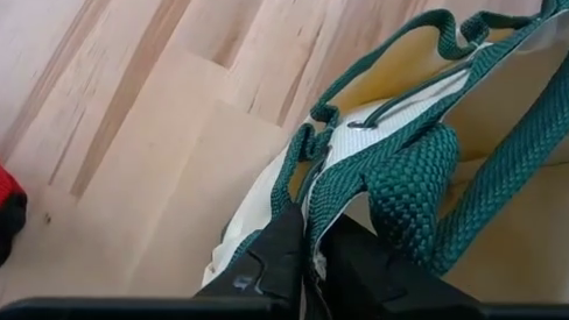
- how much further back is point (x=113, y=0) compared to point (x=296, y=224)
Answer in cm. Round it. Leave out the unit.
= 15
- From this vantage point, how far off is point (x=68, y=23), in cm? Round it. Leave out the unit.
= 22
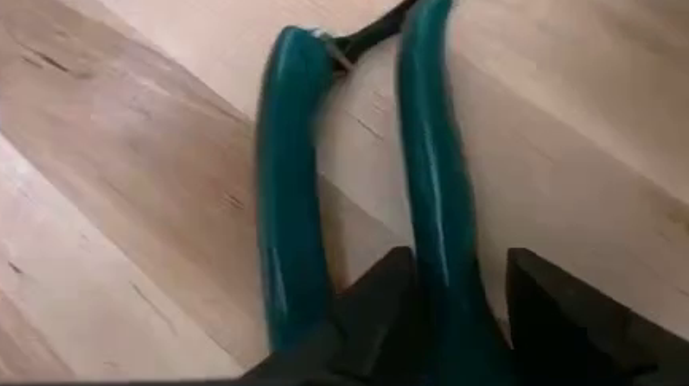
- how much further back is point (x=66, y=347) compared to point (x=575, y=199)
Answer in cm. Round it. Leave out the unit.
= 2
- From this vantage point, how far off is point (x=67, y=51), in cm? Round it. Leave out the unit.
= 15
